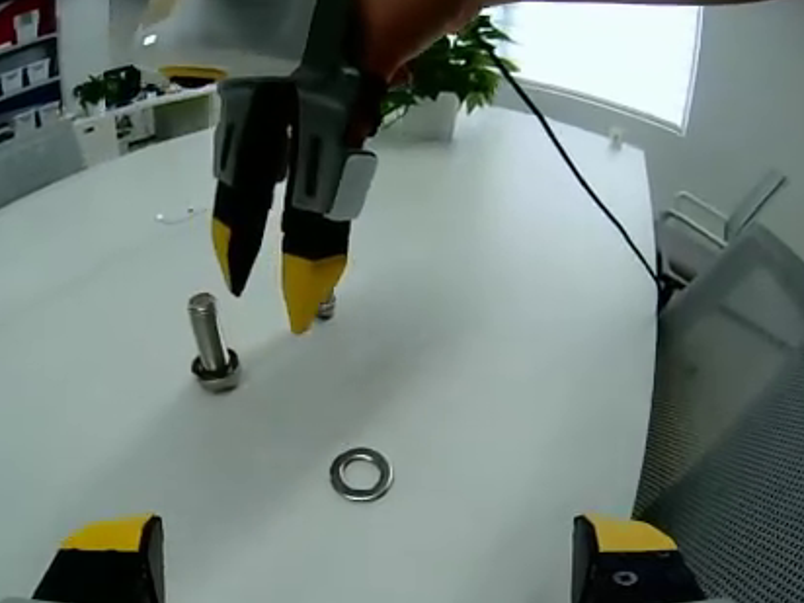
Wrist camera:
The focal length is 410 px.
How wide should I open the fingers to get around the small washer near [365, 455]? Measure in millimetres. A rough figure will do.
36 mm
